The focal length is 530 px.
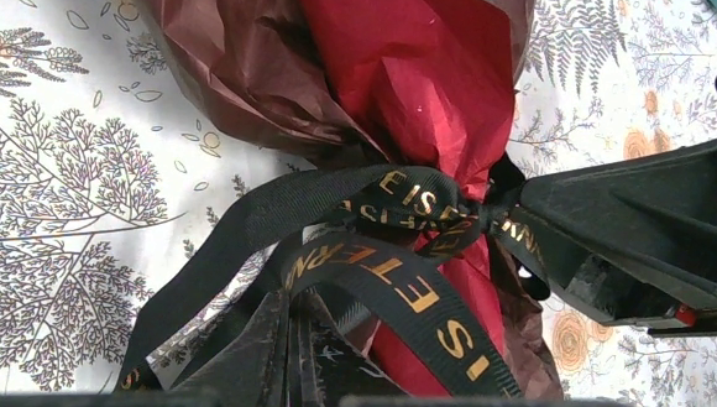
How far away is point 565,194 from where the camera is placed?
0.707 ft

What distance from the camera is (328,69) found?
8.90 inches

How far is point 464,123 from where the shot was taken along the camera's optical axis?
8.79 inches

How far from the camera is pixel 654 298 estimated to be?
247 mm

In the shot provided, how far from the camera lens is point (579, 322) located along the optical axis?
37.7cm

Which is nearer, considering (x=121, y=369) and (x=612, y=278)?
(x=121, y=369)

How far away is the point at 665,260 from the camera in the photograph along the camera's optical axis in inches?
8.25

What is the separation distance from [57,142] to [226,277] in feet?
0.285

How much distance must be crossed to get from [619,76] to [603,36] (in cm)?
3.4

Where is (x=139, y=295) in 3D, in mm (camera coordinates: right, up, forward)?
(-88, -37, 204)

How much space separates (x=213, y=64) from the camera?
20.4 centimetres

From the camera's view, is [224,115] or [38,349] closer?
[38,349]

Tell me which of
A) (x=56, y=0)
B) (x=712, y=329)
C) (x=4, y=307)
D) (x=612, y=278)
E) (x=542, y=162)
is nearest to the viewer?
(x=4, y=307)

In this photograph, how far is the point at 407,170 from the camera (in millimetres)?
200

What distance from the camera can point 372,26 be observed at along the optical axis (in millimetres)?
214

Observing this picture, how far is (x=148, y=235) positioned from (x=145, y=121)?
0.047 meters

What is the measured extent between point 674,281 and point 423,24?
0.132 m

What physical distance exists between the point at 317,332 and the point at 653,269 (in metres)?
0.151

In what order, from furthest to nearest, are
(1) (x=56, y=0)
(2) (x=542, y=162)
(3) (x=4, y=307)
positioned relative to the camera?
(2) (x=542, y=162) > (1) (x=56, y=0) > (3) (x=4, y=307)

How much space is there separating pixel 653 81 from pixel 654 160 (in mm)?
305

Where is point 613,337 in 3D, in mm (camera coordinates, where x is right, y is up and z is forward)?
(185, -98, 401)

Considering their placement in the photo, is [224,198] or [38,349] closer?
[38,349]

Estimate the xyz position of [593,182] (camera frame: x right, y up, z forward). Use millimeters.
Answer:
(91, 8, 217)
